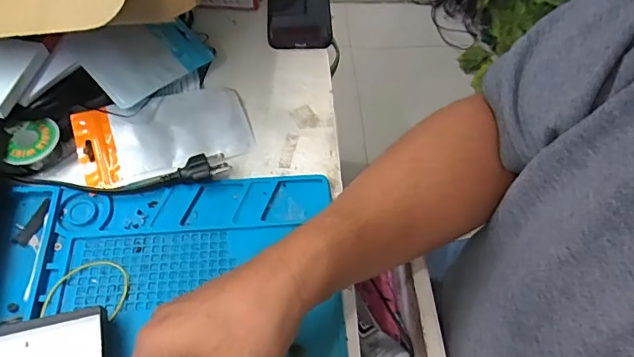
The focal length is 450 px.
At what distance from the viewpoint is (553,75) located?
0.993 feet

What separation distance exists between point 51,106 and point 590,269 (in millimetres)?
454

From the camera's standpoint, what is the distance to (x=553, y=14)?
0.33 meters

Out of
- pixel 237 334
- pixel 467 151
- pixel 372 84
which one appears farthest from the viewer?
pixel 372 84

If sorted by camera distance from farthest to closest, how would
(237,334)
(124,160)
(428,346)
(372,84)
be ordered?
(372,84) → (124,160) → (428,346) → (237,334)

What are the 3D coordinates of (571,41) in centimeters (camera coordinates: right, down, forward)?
(17.1, -9.2, 30.3)

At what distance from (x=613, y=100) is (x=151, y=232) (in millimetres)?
353

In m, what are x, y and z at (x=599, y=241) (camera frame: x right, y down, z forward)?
(0.155, 0.034, 0.247)

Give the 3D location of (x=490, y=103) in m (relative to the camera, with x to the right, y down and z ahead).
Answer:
(0.137, -0.059, 0.355)

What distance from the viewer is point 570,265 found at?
0.26 m

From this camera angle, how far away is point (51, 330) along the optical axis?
340mm

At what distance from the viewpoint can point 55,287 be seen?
36.6 centimetres

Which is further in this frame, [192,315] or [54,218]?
[54,218]

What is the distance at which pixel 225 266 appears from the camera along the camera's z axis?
385 mm

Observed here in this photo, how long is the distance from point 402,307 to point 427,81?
1.16 meters

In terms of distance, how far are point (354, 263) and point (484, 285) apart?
0.403 ft

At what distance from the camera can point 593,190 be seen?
257mm

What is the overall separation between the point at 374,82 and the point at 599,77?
1258 millimetres

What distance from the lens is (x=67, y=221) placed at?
39.8 cm

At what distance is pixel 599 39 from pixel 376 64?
1.27 metres

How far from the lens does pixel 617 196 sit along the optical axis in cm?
23.5

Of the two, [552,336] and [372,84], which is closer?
[552,336]
